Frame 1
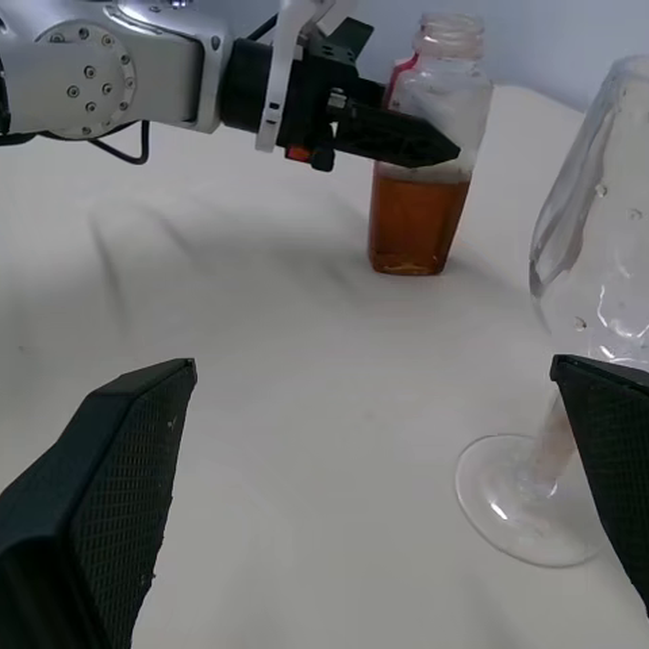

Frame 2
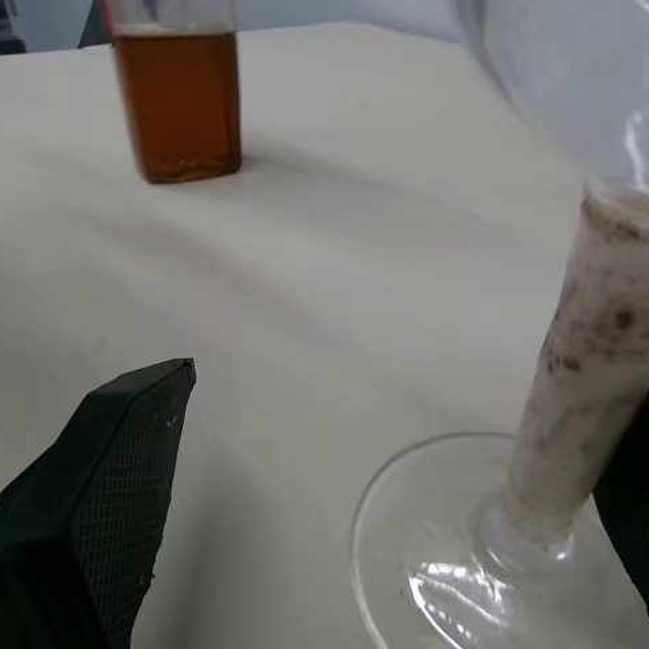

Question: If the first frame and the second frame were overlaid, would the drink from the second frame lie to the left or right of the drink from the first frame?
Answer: Left.

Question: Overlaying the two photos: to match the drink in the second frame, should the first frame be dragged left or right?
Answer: Left.

